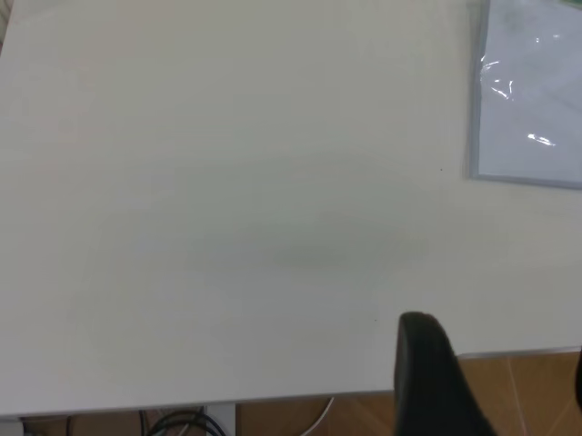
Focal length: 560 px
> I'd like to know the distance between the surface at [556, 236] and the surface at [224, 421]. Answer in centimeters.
85.4 cm
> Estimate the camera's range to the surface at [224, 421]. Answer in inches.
45.6 in
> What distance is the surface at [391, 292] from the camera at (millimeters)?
491 mm
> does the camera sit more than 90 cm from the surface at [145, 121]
No
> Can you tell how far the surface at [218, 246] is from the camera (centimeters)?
51.3 cm
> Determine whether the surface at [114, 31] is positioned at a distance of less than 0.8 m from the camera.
Yes
